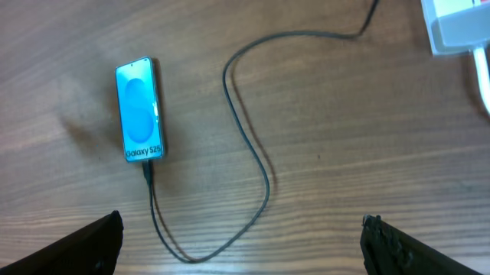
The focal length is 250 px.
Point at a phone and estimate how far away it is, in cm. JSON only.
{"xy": [135, 73], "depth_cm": 36.3}
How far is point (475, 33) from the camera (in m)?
0.226
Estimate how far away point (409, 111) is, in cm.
25.6
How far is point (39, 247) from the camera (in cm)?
43.6
